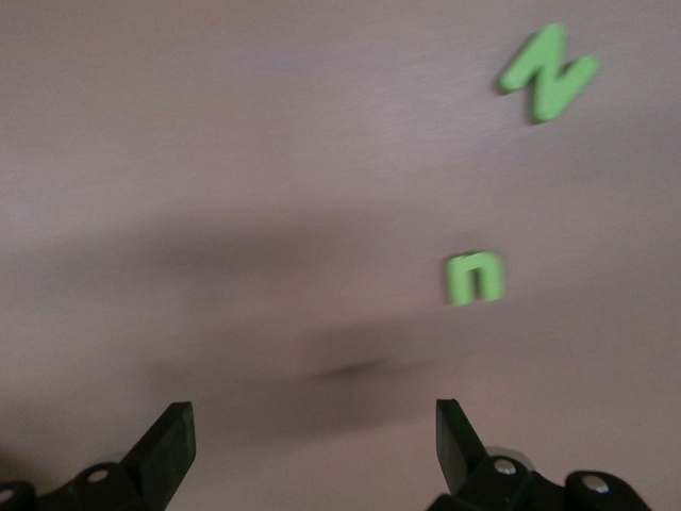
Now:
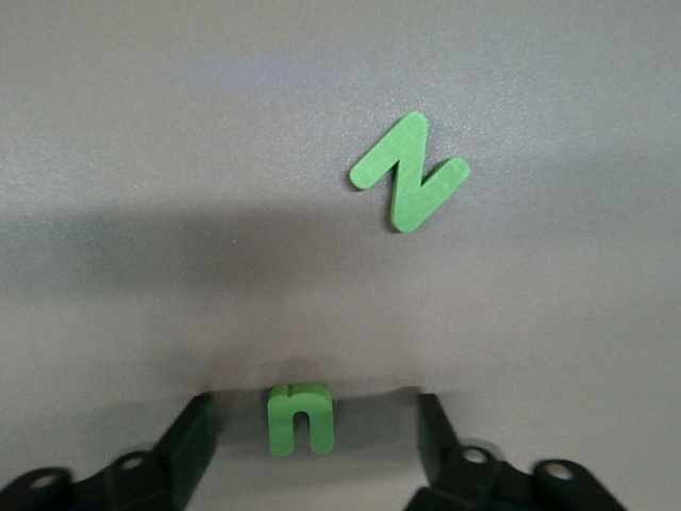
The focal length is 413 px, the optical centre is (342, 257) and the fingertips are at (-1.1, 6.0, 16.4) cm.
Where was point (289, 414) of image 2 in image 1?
[467, 270]
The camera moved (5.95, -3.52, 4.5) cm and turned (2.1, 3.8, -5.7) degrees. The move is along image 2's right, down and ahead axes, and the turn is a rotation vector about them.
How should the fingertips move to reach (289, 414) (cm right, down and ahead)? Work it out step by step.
In image 1: (467, 270)
Lens distortion: small
Without the rotation = (467, 270) rotated by (-2.1, -3.8, 5.7) degrees = (435, 296)
Shift in x = 435 - 289 = 146 px
Pixels from centre = 435 - 342 = 93 px
Depth = (focal length * move right - pixels from centre * move ahead) / shift = (413 * 5.95 - 93 * 4.5) / 146 = (2457.35 - 418.5) / 146 = 2038.85 / 146 = 14.0 cm
Right of the camera = (x - centre x) * depth / focal length = (289 - 342) * 14.0 / 413 = -1.8 cm
Down from the camera = (y - centre y) * depth / focal length = (414 - 257) * 14.0 / 413 = 5.3 cm
Offset = (right, down, depth) - fingertips = (-1.8, 5.3, 14.0) - (-1.1, 6.0, 16.4) = (-0.7, -0.7, -2.4) cm
Between the fingers? yes
